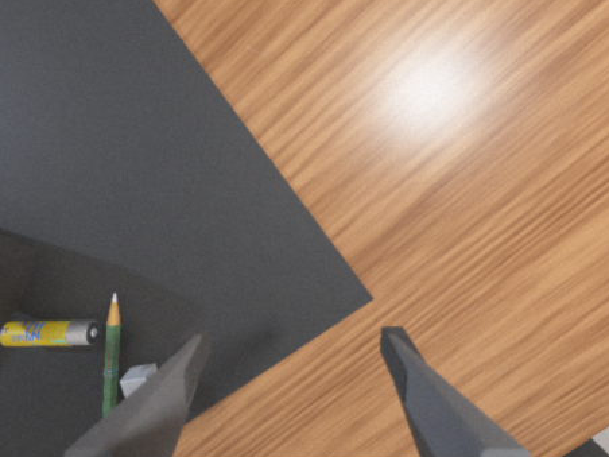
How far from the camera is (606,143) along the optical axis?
0.247 m

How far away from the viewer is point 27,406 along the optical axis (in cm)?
27.8

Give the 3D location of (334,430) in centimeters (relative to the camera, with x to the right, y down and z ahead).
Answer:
(2.5, 16.9, 28.9)

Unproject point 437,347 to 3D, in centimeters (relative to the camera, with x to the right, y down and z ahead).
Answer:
(10.4, 9.3, 27.6)

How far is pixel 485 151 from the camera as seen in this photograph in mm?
247

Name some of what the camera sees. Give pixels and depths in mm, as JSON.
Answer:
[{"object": "battery", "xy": [49, 333], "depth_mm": 247}, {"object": "pencil", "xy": [111, 359], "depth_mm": 260}, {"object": "cube", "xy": [136, 378], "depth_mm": 254}]

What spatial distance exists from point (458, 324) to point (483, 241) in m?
0.066

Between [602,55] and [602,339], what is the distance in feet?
0.672

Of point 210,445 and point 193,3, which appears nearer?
point 193,3

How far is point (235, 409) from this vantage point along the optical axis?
0.284 metres

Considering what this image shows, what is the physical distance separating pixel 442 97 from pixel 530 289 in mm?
156

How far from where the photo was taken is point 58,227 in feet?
0.819

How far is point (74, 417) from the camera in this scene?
0.281 meters

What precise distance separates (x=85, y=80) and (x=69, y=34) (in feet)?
0.095

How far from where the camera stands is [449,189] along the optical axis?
0.252 m

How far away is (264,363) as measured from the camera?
0.274 m

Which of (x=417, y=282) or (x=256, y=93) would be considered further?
(x=417, y=282)
